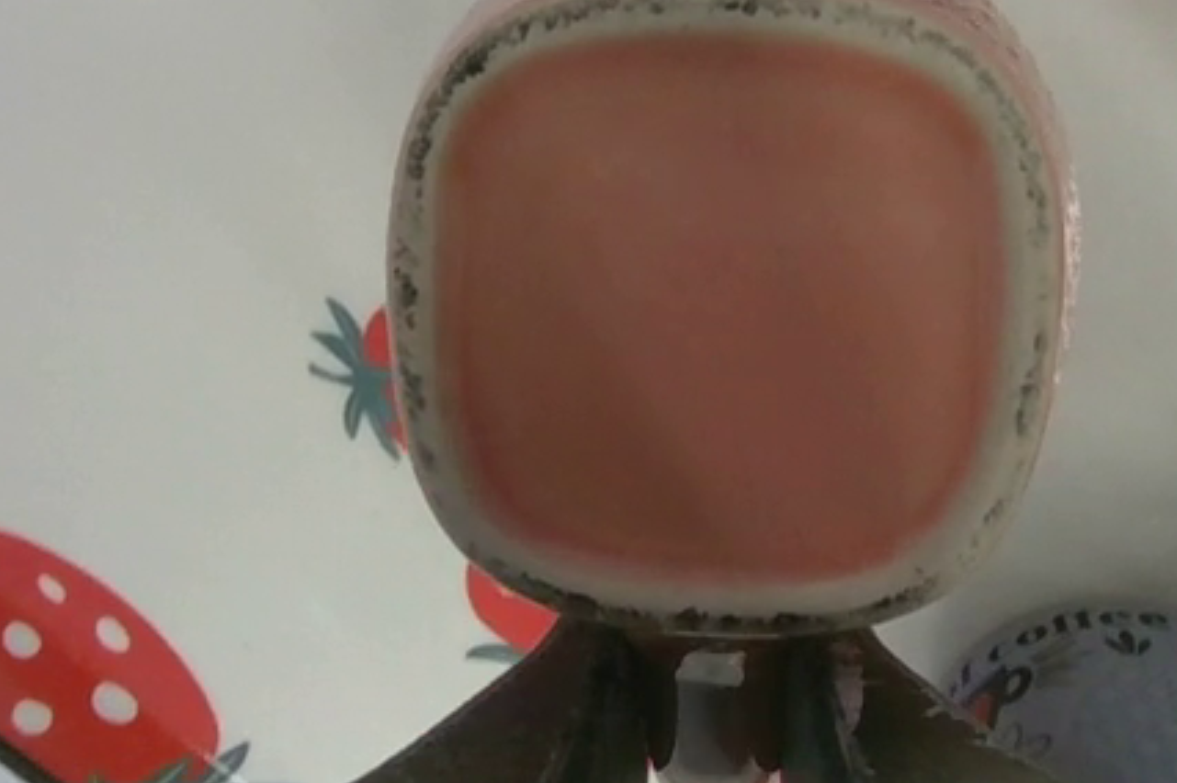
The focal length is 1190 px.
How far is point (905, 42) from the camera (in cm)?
8.5
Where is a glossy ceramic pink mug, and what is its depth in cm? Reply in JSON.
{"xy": [731, 241], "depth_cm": 8.8}
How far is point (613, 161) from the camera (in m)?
0.09
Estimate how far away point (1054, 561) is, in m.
0.21
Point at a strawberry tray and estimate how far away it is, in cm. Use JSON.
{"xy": [1, 20], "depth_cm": 19.4}
